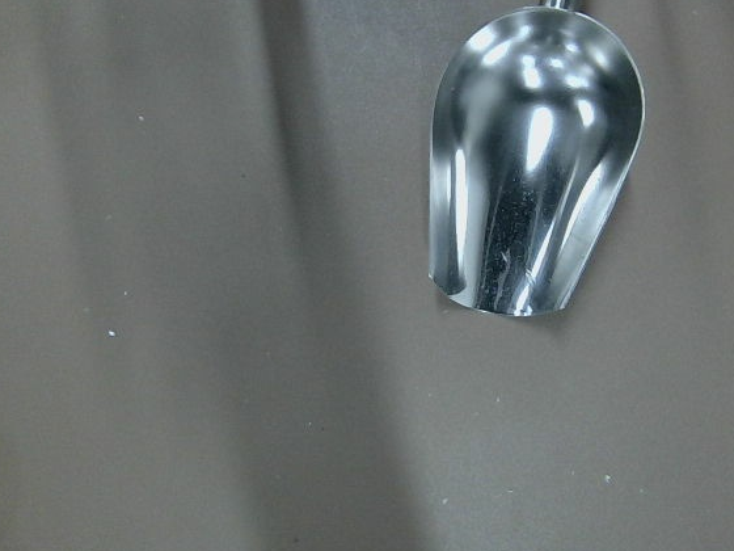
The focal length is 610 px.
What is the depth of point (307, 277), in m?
0.324
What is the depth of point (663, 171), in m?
0.312
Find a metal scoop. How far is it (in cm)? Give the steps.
Location: (540, 104)
Edges: (434, 110), (634, 150)
Apparent span = √((634 - 434)² + (150 - 110)²) = 204 px
Actual span ≈ 9.6 cm
Distance from the camera = focal length · actual span / apparent span = 610 · 9.6 / 204 = 28.7 cm
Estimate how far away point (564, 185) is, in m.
0.290
